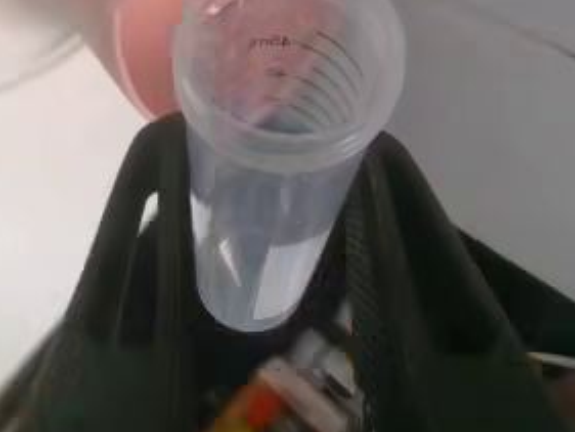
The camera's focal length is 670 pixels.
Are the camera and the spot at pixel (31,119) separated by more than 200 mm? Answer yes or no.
Yes
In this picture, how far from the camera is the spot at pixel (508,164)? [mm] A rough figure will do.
569 mm
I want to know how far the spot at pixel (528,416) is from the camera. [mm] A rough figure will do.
77 mm
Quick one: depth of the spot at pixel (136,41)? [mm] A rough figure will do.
282 mm
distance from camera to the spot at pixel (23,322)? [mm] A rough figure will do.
380 mm
